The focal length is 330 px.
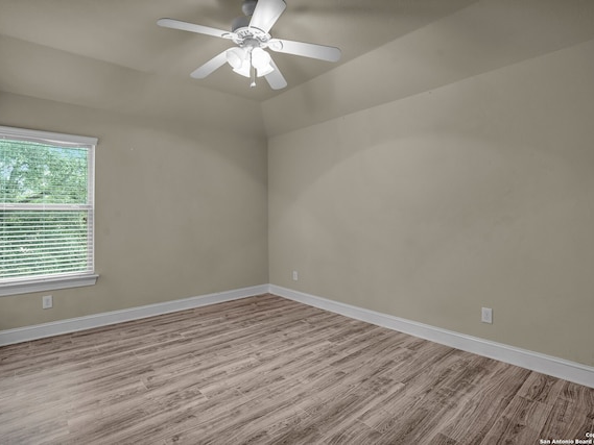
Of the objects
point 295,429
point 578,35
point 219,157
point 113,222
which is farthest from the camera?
point 219,157

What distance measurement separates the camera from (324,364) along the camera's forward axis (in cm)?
271

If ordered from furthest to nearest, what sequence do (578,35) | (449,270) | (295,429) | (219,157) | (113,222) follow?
(219,157), (113,222), (449,270), (578,35), (295,429)

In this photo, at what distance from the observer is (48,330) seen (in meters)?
3.31

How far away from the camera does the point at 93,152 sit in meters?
3.57

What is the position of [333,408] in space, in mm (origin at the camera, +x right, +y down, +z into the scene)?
(230, 1174, 2105)

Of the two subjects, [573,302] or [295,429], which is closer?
[295,429]

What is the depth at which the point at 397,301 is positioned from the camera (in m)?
3.51

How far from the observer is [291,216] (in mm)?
4738

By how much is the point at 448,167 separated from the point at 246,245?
291 centimetres

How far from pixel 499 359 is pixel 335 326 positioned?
59.7 inches

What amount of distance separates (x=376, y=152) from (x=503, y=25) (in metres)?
1.55

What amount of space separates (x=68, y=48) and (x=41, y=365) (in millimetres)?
2685

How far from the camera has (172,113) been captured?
158 inches

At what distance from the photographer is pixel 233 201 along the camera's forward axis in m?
4.72

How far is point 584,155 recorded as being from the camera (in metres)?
2.36

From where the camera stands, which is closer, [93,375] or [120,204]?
[93,375]

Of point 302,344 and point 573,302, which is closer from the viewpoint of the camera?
point 573,302

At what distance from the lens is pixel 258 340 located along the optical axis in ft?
10.6

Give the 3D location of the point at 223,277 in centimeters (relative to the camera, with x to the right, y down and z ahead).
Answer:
(-101, 77, 462)

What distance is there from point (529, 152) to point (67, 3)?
11.6ft

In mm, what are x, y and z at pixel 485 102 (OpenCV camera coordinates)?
(1596, -1014, 2822)

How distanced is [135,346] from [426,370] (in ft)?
8.40
